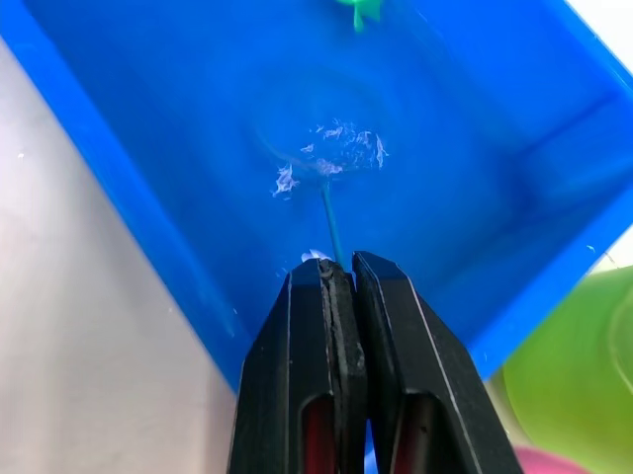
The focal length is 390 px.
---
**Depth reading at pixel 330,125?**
About 19.3 cm

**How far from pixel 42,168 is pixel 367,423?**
About 18.8 cm

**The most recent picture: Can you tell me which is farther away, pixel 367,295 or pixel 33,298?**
Pixel 33,298

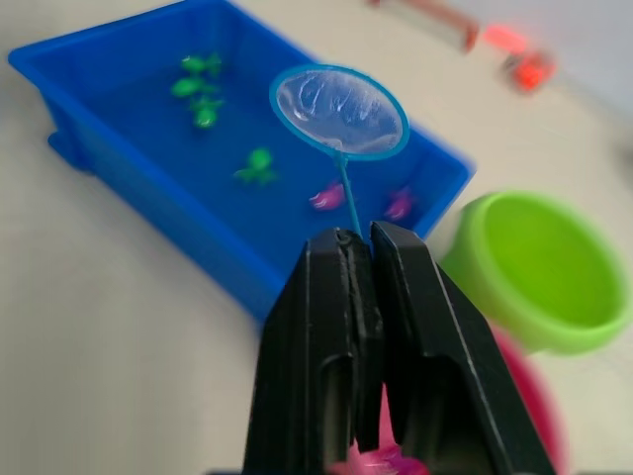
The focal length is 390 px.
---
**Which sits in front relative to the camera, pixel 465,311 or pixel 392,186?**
Pixel 465,311

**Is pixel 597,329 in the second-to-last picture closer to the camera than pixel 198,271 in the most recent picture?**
Yes

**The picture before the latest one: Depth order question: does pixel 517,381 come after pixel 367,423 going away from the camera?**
Yes

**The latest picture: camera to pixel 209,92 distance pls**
About 37.6 cm

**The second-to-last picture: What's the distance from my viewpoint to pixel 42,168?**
About 17.9 cm

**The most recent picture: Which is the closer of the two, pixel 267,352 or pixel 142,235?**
Pixel 267,352

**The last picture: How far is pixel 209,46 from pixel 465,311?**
About 38.7 cm

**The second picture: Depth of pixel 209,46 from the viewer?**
About 37.2 cm

